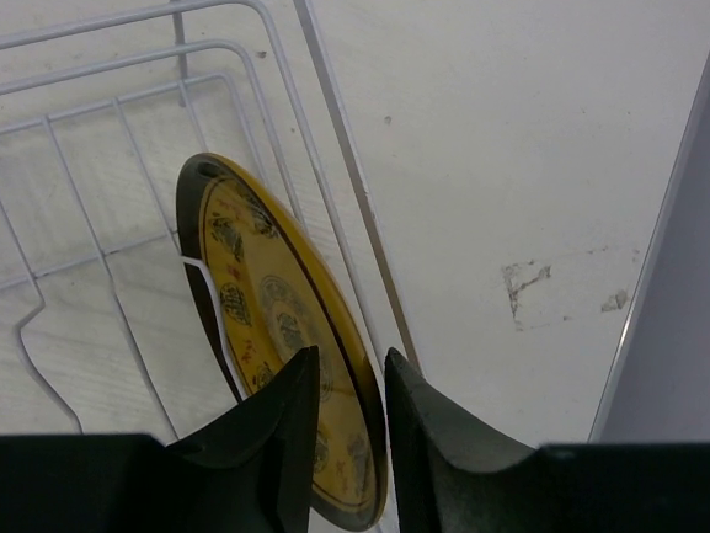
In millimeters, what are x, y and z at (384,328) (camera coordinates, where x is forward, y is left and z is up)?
(283, -17, -36)

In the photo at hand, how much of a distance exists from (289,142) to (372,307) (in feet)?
0.334

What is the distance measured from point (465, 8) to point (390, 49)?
54 mm

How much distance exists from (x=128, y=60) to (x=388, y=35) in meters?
0.136

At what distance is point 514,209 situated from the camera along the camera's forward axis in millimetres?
304

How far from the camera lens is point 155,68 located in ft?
0.781

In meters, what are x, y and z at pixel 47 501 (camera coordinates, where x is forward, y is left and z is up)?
(0.031, 0.020, -0.015)

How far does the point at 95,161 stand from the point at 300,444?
19.7 centimetres

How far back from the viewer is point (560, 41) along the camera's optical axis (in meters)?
0.304

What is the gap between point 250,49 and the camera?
9.87 inches

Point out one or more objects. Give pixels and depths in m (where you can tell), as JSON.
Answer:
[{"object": "wire holder", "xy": [81, 206]}, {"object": "olive-yellow patterned plate", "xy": [251, 283], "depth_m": 0.212}]

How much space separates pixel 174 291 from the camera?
247 mm

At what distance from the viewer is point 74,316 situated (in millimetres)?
234

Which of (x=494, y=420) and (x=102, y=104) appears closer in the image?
(x=102, y=104)

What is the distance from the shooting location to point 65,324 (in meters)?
0.233

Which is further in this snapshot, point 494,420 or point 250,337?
point 494,420

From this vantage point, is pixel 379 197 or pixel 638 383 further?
pixel 638 383

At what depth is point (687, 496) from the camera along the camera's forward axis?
0.031 metres
